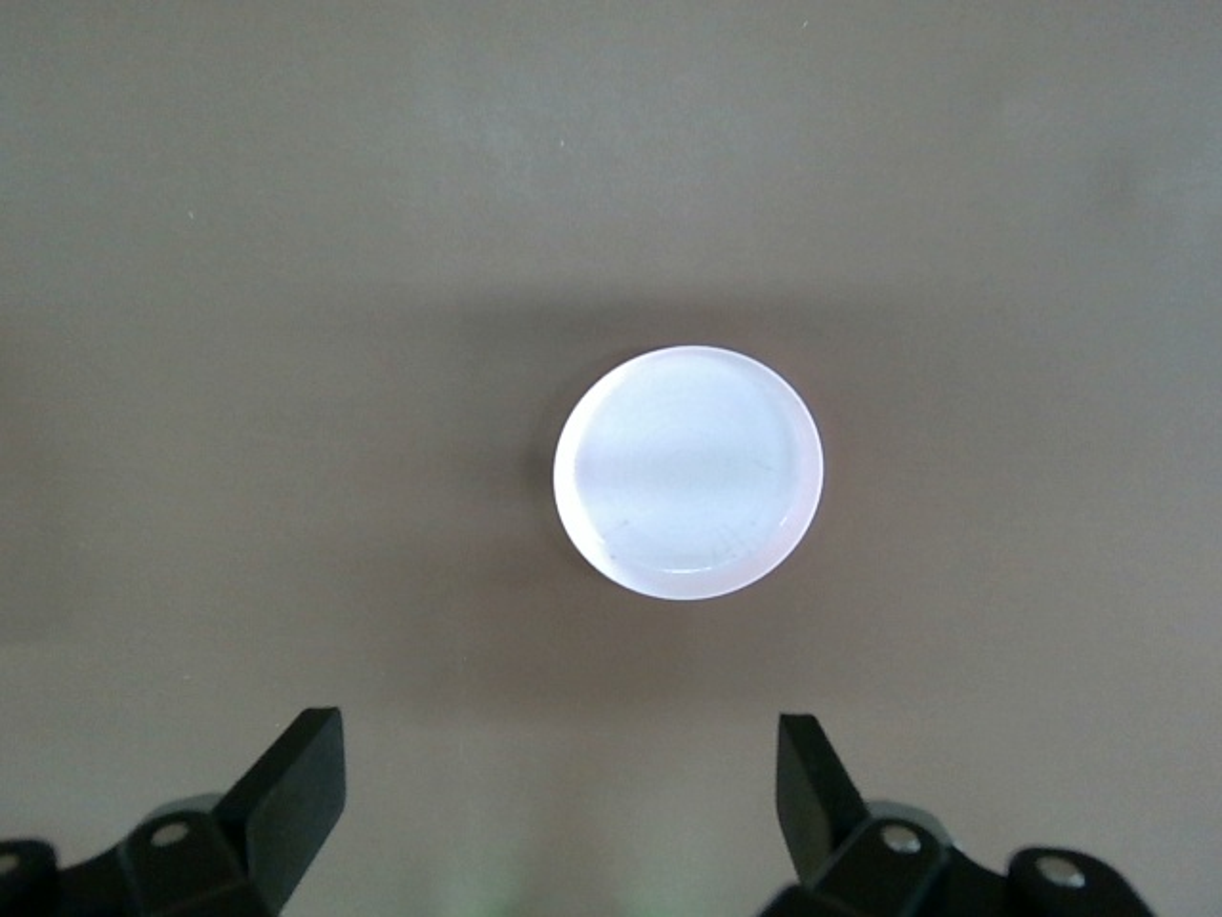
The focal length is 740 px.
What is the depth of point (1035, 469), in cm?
52.9
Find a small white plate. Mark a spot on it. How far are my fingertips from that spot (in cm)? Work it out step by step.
Where the fingertips would meet: at (567, 730), depth ~ 16.4 cm
Small white plate: at (690, 453), depth ~ 52.0 cm
Ahead = object depth - fingertip depth = 52.0 - 16.4 = 35.6 cm
Right of the fingertips ~ 6.3 cm
Down from the fingertips ~ -6.5 cm
Straight-line distance = sqrt(ahead**2 + right**2 + down**2) = sqrt(35.6**2 + 6.3**2 + (-6.5)**2) = 36.7 cm
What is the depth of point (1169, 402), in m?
0.513
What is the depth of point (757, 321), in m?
0.492
